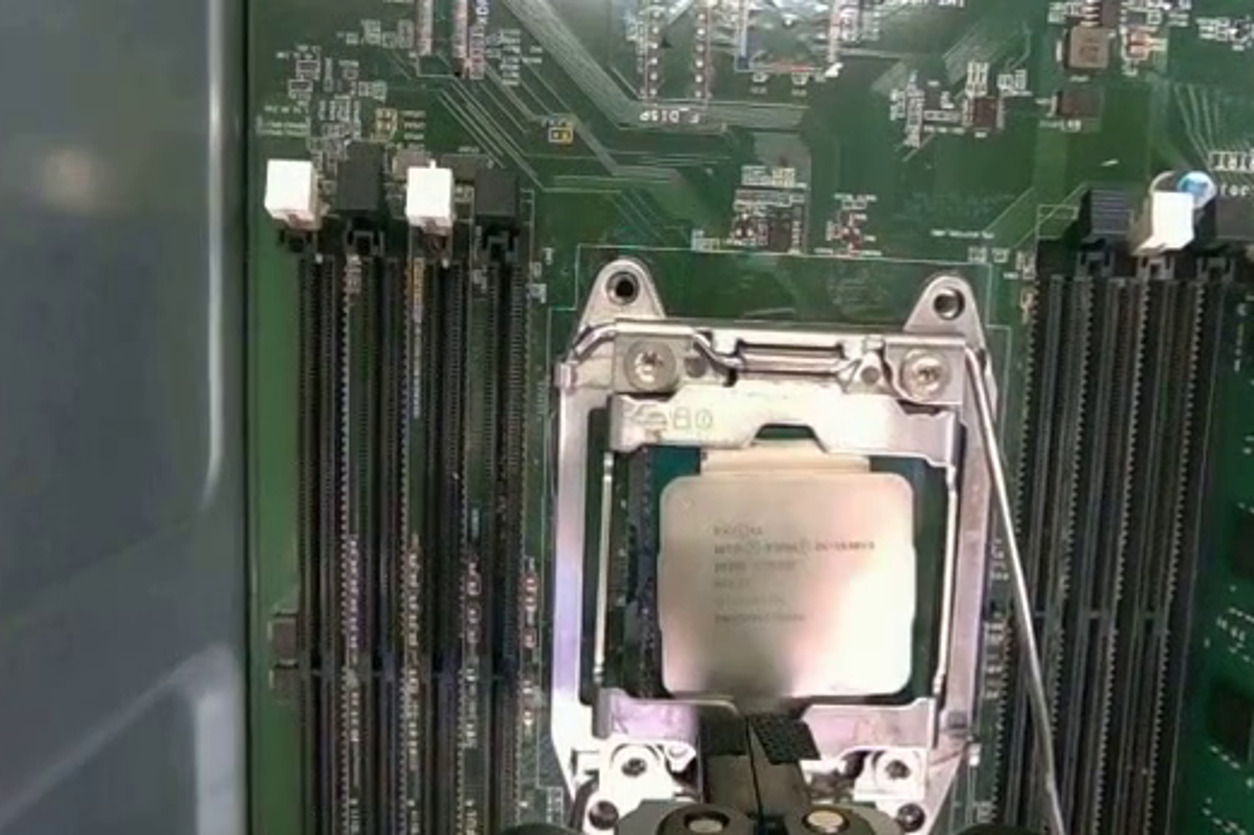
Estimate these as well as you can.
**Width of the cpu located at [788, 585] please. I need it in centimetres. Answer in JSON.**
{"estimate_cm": 4.4}

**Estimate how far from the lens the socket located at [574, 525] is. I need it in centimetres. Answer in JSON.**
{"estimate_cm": 16.5}

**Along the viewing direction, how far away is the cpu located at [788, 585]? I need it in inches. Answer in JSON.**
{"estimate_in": 6.4}

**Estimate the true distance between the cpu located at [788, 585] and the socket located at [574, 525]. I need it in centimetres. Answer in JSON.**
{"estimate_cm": 3.8}

